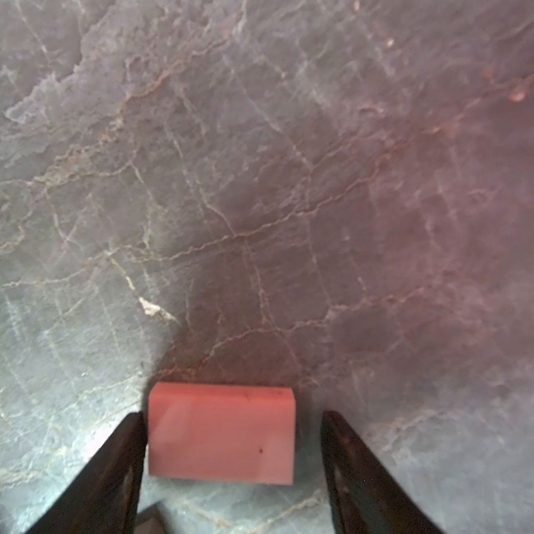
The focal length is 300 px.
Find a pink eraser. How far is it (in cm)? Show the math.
Position in the image: (220, 430)
Edges: (148, 430), (294, 436)
Apparent size = √((294 - 148)² + (436 - 430)²) = 146 px
True size ≈ 4.4 cm
Distance = focal length × true size / apparent size = 300 × 4.4 / 146 = 9.0 cm
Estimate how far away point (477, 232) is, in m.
0.093
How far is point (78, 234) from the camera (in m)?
0.098
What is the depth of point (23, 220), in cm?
9.9
